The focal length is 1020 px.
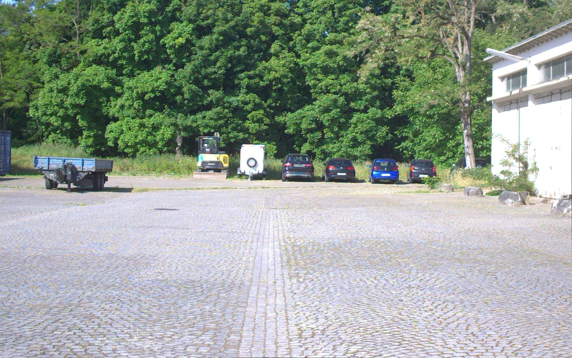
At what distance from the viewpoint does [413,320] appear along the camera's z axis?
376 inches

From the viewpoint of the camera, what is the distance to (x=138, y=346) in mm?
8263

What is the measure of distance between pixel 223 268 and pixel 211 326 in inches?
184

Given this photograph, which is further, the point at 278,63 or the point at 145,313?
the point at 278,63

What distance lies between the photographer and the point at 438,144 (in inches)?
2799

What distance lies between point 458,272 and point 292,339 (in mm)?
4946

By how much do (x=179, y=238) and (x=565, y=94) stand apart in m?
20.1

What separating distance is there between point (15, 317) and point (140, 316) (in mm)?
1148

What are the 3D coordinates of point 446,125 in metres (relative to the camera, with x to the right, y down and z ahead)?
(11.03, -3.39, 69.47)

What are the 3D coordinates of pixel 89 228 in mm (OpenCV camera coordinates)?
(-3894, 1052, 20408)

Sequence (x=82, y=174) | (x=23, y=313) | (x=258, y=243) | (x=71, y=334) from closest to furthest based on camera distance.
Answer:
(x=71, y=334), (x=23, y=313), (x=258, y=243), (x=82, y=174)

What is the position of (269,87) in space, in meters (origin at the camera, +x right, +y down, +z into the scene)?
(-1.04, -6.27, 73.09)

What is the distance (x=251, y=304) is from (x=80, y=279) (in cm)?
258

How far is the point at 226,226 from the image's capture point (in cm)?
2233

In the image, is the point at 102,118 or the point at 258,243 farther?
the point at 102,118

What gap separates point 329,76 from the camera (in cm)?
7225

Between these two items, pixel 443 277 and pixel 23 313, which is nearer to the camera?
pixel 23 313

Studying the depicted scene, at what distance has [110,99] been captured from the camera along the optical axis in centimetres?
7252

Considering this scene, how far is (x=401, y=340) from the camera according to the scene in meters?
8.54

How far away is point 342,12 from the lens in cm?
7344

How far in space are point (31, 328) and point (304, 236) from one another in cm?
1097

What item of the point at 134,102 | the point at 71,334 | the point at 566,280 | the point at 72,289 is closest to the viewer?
the point at 71,334

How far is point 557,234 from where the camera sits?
1956 centimetres
